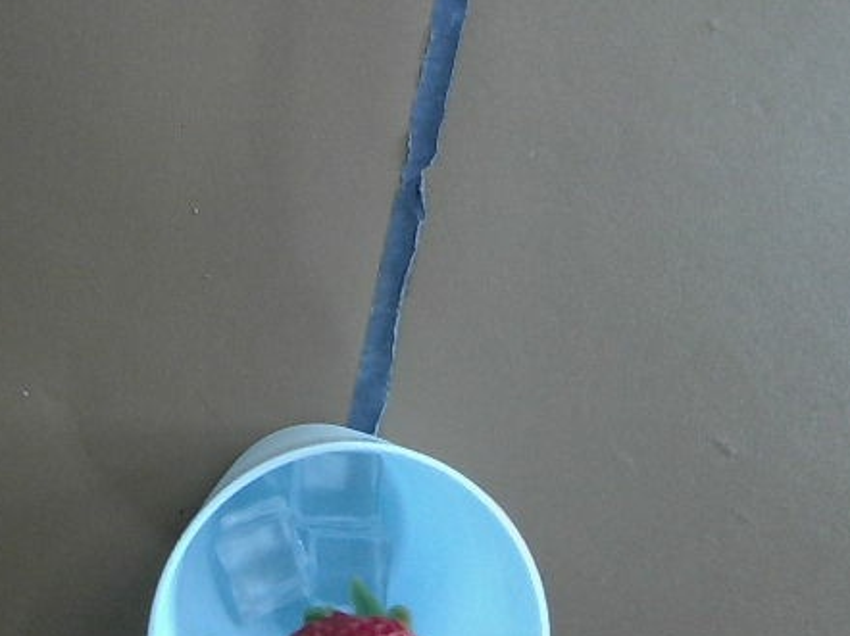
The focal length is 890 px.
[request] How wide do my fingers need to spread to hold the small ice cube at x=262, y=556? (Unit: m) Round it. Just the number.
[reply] 0.02
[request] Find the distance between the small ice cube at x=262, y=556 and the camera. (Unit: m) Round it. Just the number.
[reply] 0.25
